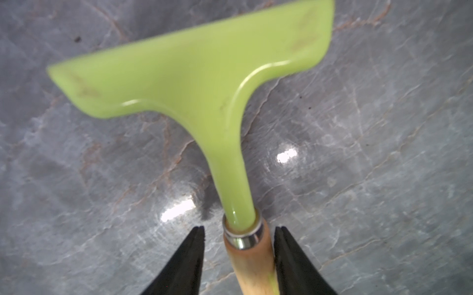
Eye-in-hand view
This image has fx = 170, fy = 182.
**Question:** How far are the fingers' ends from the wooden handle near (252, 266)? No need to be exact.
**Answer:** About 0.02 m straight-line.

